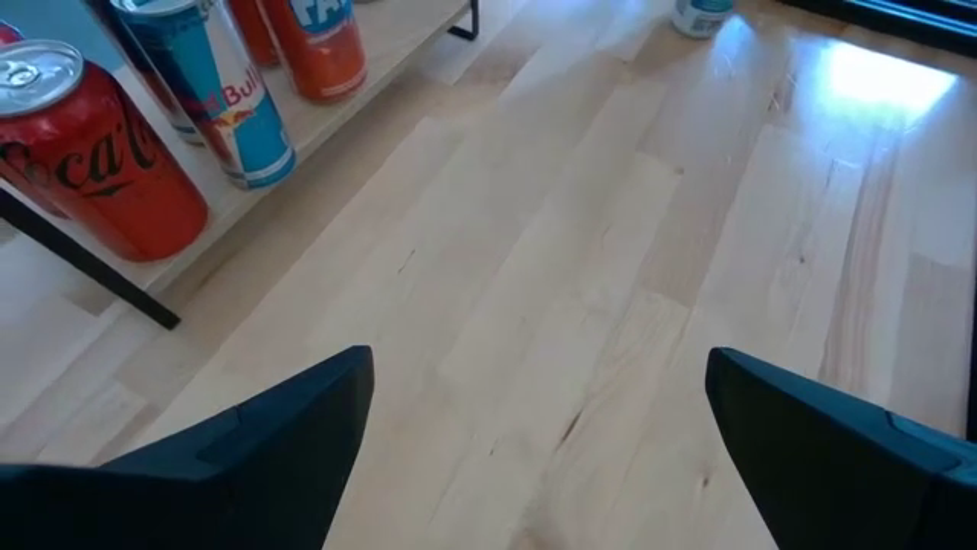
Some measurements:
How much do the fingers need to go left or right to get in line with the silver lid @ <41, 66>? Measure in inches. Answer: 9.0 to the left
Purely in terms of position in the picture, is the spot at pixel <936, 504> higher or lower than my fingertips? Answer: lower
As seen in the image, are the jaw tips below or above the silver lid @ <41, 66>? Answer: below
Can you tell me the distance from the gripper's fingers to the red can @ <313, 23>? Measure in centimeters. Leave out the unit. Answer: 33.3
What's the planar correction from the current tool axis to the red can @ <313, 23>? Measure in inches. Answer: 5.4 to the left / 4.2 up
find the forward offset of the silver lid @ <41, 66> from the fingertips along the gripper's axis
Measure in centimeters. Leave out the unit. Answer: 16.1
